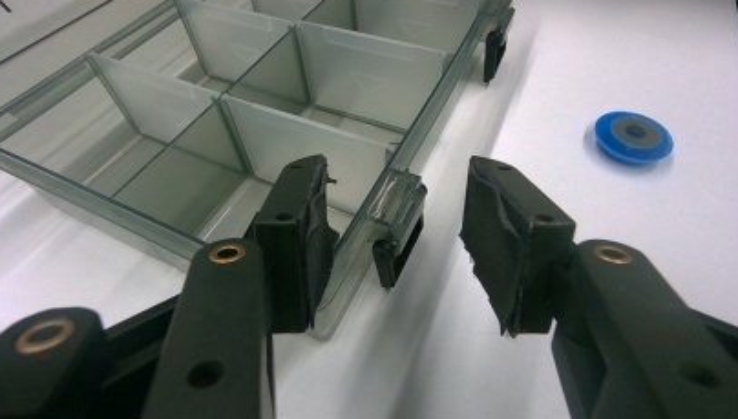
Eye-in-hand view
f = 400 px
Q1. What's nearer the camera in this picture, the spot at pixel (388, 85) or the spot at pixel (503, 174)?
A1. The spot at pixel (503, 174).

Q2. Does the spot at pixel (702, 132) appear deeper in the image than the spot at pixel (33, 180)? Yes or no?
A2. Yes.

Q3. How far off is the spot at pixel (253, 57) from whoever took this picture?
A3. About 18.2 centimeters.

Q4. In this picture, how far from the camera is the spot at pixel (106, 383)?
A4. About 5.2 centimeters.

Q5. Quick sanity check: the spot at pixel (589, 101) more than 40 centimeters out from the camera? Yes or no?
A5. No.

